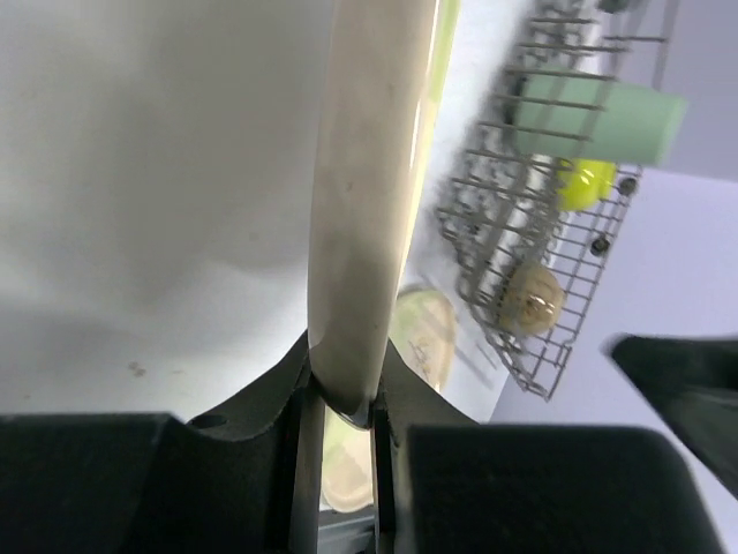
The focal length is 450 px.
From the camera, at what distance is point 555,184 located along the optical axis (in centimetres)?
63.1

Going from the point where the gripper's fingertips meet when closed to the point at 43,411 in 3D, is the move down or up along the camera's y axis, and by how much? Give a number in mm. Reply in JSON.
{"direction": "down", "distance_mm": 33}

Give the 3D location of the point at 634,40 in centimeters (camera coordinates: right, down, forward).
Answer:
(38.7, -34.6, 64.6)

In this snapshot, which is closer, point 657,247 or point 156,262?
point 156,262

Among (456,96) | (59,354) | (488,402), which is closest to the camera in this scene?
(59,354)

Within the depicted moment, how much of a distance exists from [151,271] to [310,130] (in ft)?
0.362

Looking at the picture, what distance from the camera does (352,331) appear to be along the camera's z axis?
0.087 metres

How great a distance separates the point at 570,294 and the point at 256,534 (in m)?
0.887

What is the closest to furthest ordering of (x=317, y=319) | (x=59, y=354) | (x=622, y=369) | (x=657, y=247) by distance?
1. (x=317, y=319)
2. (x=59, y=354)
3. (x=622, y=369)
4. (x=657, y=247)

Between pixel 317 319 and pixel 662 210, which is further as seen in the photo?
pixel 662 210

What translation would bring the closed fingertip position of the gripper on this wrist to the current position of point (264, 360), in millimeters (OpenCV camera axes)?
(-55, 30, 119)

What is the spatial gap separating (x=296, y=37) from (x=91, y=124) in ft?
0.351

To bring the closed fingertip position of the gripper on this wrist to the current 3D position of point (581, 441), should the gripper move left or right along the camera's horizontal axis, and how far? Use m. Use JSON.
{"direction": "right", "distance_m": 0.022}

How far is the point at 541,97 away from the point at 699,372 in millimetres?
290

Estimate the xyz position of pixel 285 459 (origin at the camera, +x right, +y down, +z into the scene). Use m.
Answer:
(-0.012, 0.027, 0.067)

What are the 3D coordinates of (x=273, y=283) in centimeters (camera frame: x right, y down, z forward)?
(-5.2, 0.2, 25.4)

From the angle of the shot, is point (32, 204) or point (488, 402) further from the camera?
point (488, 402)

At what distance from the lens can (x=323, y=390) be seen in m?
0.100

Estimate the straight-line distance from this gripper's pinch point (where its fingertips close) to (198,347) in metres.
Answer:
0.109

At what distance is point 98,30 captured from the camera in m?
0.150

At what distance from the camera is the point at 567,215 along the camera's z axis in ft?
2.543

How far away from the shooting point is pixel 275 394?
88mm

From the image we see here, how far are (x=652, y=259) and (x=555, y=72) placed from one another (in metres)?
0.564

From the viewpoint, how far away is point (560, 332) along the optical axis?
2.746 ft

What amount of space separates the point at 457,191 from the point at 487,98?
0.087 m

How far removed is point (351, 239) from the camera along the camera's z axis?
0.260 feet

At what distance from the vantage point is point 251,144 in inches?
8.42
